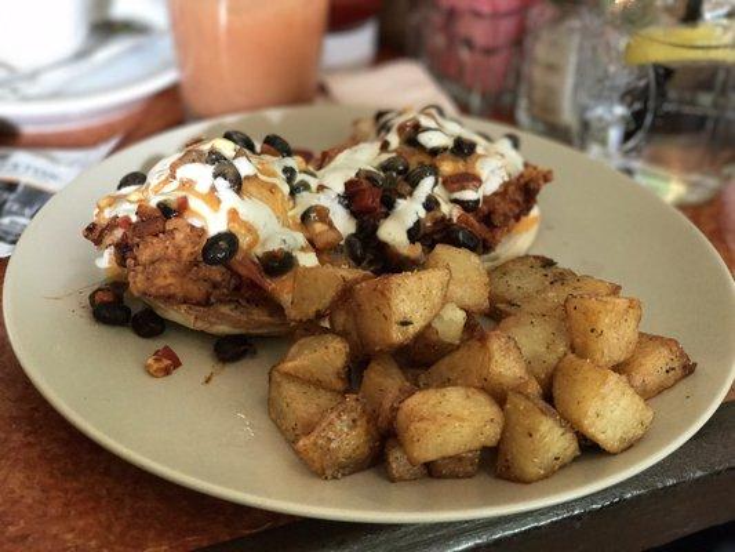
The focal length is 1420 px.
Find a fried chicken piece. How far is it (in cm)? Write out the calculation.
Pixel: (177, 267)
Edge pixels: (133, 251), (235, 287)
Apparent span = √((235 - 133)² + (287 - 251)²) = 108 px
Actual span ≈ 4.1 cm
Distance = focal length · actual span / apparent span = 1420 · 4.1 / 108 = 53.9 cm
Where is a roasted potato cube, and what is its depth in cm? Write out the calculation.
Pixel: (484, 367)
Edge pixels: (424, 373), (526, 367)
Apparent span = √((526 - 424)² + (373 - 367)²) = 102 px
Actual span ≈ 3.5 cm
Distance = focal length · actual span / apparent span = 1420 · 3.5 / 102 = 48.7 cm
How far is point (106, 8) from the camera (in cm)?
82.6
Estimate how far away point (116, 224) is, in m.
0.542
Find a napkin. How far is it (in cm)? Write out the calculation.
Pixel: (388, 87)
Edge pixels: (321, 82), (451, 100)
Apparent span = √((451 - 321)² + (100 - 82)²) = 131 px
Actual span ≈ 7.2 cm
Distance = focal length · actual span / apparent span = 1420 · 7.2 / 131 = 78.0 cm
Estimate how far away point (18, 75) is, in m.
0.768
